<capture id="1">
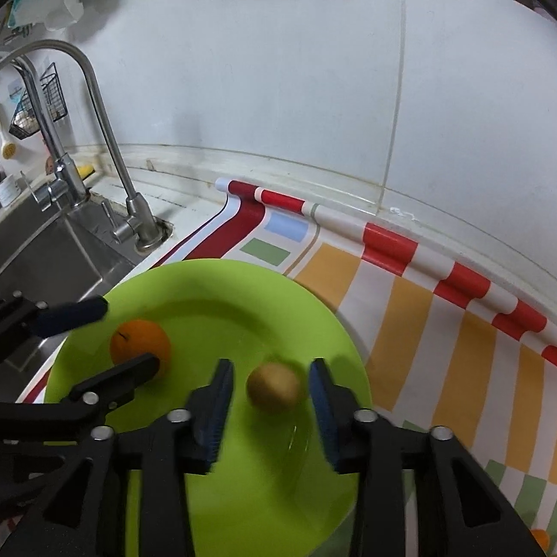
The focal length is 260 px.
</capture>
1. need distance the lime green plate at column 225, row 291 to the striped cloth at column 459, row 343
Best guess: 18.3 centimeters.
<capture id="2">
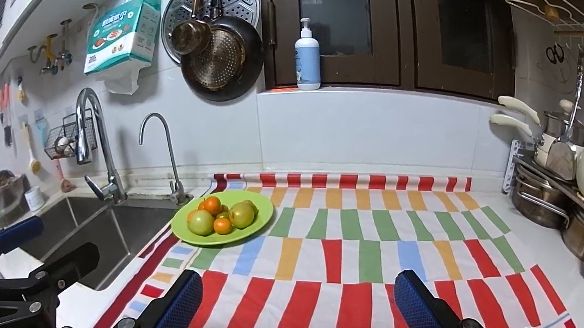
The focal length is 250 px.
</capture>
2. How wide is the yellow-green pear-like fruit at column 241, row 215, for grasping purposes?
Maybe 4.9 centimeters.
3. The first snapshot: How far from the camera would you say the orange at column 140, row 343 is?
I'd say 13.9 centimeters.
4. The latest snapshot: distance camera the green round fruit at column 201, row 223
Close to 45.4 centimeters.
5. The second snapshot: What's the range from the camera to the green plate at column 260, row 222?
Around 48.4 centimeters.
